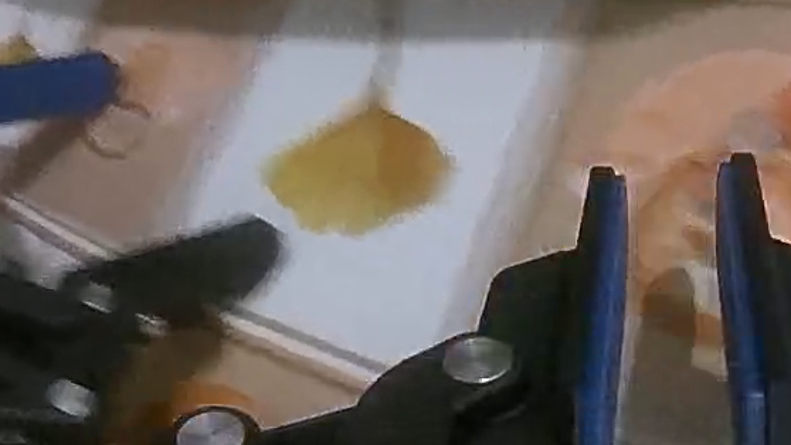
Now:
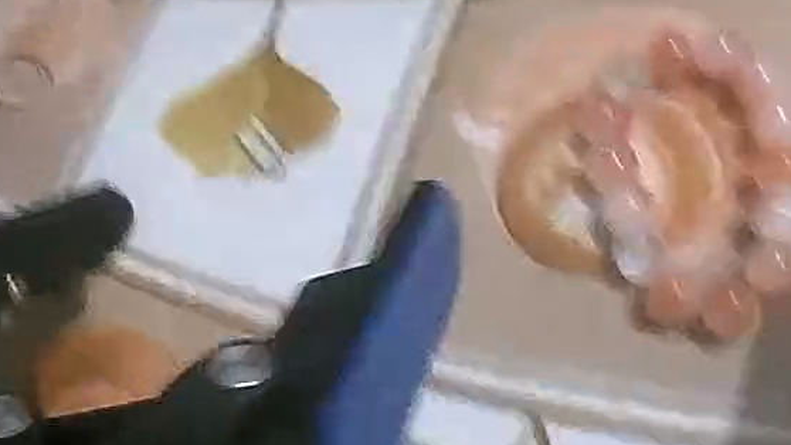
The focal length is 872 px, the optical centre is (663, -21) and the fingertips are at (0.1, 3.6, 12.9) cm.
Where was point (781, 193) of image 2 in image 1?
out of view
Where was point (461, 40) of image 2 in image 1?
[579, 91]
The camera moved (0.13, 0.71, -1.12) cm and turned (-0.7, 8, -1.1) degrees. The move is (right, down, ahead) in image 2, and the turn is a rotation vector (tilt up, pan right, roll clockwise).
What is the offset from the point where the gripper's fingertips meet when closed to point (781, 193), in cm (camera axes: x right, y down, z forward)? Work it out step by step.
In image 1: out of view, so can't triangulate
Depth by eye ≈ 15.4 cm
Right of the camera = (x - centre x) · depth / focal length = (781 - 663) · 15.4 / 872 = 2.1 cm
Down from the camera = (y - centre y) · depth / focal length = (193 - (-21)) · 15.4 / 872 = 3.8 cm
From the fingertips = (right, down, depth) - fingertips = (2.1, 3.8, 15.4) - (0.1, 3.6, 12.9) = (2.0, 0.2, 2.5) cm
If I closed now, would that point be between the fingertips? no
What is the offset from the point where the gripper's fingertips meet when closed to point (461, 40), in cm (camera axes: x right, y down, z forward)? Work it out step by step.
In image 1: (579, 91)
Lens distortion: small
Without the rotation = (579, 91) rotated by (0.7, -8, 1.1) degrees = (452, 80)
Disparity in y = 80 - 40 = 40 px
Pixels from centre = 80 - (-21) = 101 px
Depth = (focal length · move down - pixels from centre · move ahead) / disparity = (872 · 0.71 - 101 · (-1.12)) / 40 = (619.12 - (-113.12)) / 40 = 732.24 / 40 = 18.3 cm
Right of the camera = (x - centre x) · depth / focal length = (461 - 663) · 18.3 / 872 = -4.2 cm
Down from the camera = (y - centre y) · depth / focal length = (40 - (-21)) · 18.3 / 872 = 1.3 cm
From the fingertips = (right, down, depth) - fingertips = (-4.2, 1.3, 18.3) - (0.1, 3.6, 12.9) = (-4.3, -2.3, 5.4) cm
If I closed now, would that point be between the fingertips? no
